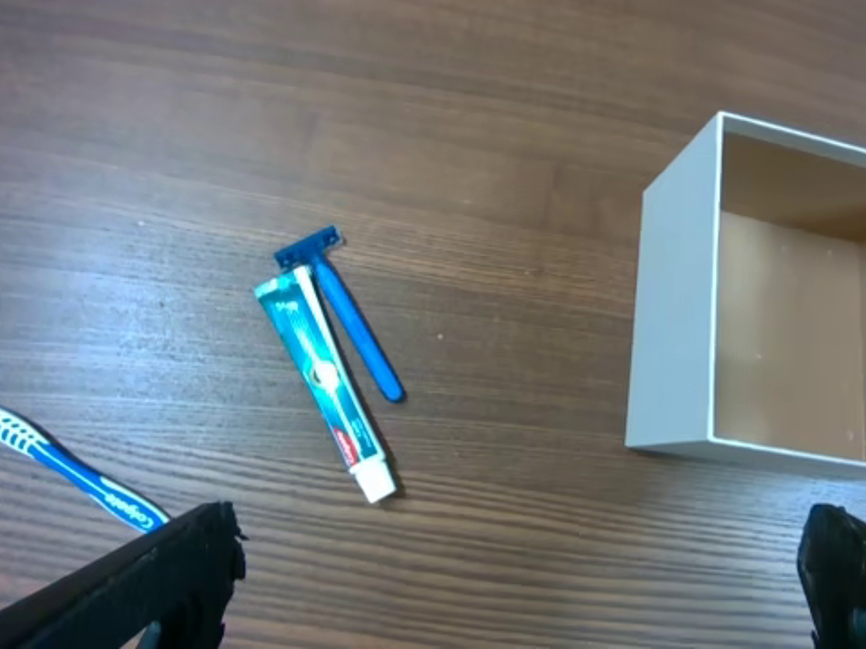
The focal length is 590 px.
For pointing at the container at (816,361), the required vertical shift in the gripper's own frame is down.
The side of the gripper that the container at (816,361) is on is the right.
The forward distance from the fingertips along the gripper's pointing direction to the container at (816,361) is 29.8 cm.
